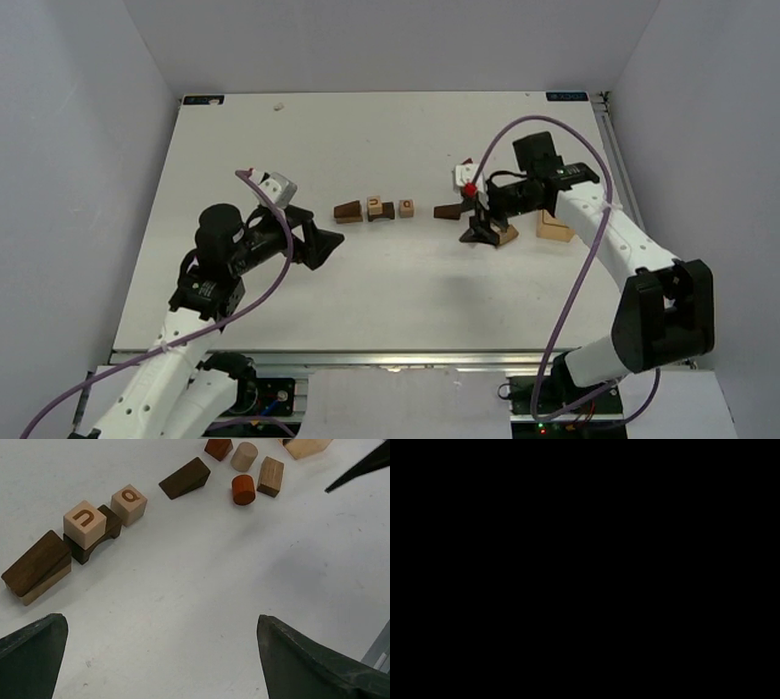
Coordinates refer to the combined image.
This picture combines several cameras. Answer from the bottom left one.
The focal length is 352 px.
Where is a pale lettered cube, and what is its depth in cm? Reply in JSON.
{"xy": [83, 522], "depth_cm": 33.6}
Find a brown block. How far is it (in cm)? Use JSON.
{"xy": [270, 475], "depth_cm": 49.6}
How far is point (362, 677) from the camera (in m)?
0.081
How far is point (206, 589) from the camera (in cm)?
40.6
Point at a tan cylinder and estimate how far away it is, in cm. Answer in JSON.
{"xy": [244, 455], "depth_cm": 48.5}
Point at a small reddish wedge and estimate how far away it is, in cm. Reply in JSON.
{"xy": [217, 443], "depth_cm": 48.8}
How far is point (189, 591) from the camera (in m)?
0.400
